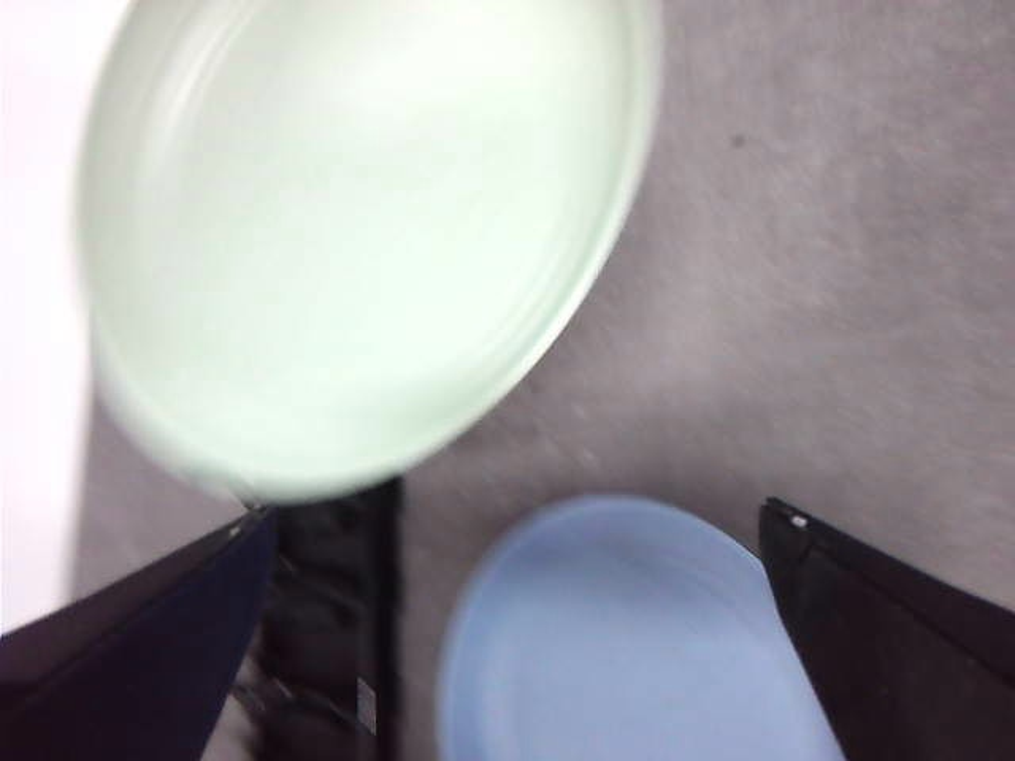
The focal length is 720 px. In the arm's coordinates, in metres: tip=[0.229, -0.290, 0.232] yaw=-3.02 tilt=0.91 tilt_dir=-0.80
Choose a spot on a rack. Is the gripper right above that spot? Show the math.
Rack: pixel (335, 620)
Where the gripper would land: (518, 526)
Offset right in the image ≈ -0.008 m
Offset up in the image ≈ -0.016 m
Image right, in the arm's axes = (cos(yaw), sin(yaw)) = (cos(-3.02), sin(-3.02)) = (-0.993, -0.121)
Image up, in the arm's axes = (-sin(yaw), cos(yaw)) = (0.121, -0.993)
Move = offset right × image right + offset up × image up = -0.008 × (-0.993, -0.121) + (-0.016) × (0.121, -0.993) = (0.006, 0.017) m
Target = tip + move = (0.229, -0.290) + (0.006, 0.017) = (0.235, -0.273) m
Length of the move = √(0.006² + 0.017²) = 0.018 m
Lined up (within 0.02 m)? 0.018 < 0.02, so yes
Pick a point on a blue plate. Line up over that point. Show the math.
Blue plate: pixel (635, 650)
Where the gripper would land: (518, 526)
Offset right in the image ≈ -0.097 m (as if seen from straight overhead; perspective puts the point's pixel right of the landing spot)
Offset up in the image ≈ -0.028 m
Image right, in the arm's axes = (cos(yaw), sin(yaw)) = (cos(-3.02), sin(-3.02)) = (-0.993, -0.121)
Image up, in the arm's axes = (-sin(yaw), cos(yaw)) = (0.121, -0.993)
Move = offset right × image right + offset up × image up = -0.097 × (-0.993, -0.121) + (-0.028) × (0.121, -0.993) = (0.093, 0.040) m
Target = tip + move = (0.229, -0.290) + (0.093, 0.040) = (0.322, -0.250) m
Length of the move = √(0.093² + 0.040²) = 0.101 m
Lined up before the move (within 0.02 m)? 0.101 ≥ 0.02, so no
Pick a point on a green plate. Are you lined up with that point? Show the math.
Green plate: pixel (351, 238)
Where the gripper would land: (518, 526)
Offset right in the image ≈ -0.095 m
Offset up in the image ≈ 0.108 m
Image right, in the arm's axes = (cos(yaw), sin(yaw)) = (cos(-3.02), sin(-3.02)) = (-0.993, -0.121)
Image up, in the arm's axes = (-sin(yaw), cos(yaw)) = (0.121, -0.993)
Move = offset right × image right + offset up × image up = -0.095 × (-0.993, -0.121) + 0.108 × (0.121, -0.993) = (0.107, -0.096) m
Target = tip + move = (0.229, -0.290) + (0.107, -0.096) = (0.336, -0.386) m
Length of the move = √(0.107² + (-0.096)²) = 0.144 m
Lined up (within 0.02 m)? 0.144 ≥ 0.02, so no
